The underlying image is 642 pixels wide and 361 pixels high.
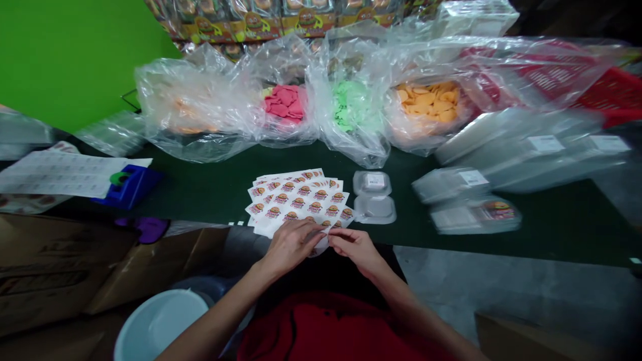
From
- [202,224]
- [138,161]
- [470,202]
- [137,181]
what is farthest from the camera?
[202,224]

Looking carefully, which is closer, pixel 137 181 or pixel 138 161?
pixel 137 181

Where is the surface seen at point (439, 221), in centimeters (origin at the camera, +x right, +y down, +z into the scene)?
(27.1, 12.5, 38.4)

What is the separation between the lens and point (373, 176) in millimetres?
407

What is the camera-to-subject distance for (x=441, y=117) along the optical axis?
0.554 m

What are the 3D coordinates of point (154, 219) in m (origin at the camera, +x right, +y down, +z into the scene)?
(-0.646, 0.200, 0.577)

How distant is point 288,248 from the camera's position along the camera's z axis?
0.908ft

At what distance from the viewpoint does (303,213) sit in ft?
1.336

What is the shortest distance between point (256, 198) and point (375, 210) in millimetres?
305

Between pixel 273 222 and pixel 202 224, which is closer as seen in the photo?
pixel 273 222

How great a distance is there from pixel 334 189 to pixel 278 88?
0.537m

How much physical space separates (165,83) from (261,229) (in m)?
0.557

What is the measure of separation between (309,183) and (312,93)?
0.351 meters

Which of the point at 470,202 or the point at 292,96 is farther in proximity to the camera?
the point at 292,96

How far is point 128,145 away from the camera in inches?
19.68

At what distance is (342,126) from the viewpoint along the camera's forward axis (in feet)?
1.839

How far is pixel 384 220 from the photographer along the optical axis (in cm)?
37.5

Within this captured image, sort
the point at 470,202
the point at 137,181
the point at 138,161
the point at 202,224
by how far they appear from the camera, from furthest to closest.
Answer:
the point at 202,224, the point at 138,161, the point at 137,181, the point at 470,202

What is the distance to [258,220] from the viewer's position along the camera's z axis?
0.398m

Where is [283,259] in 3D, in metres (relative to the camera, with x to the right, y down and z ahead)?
(-0.065, 0.183, 0.271)

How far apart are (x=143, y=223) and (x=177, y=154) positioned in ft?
1.284

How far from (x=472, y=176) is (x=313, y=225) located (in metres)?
0.338

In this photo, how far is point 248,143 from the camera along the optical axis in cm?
54.4
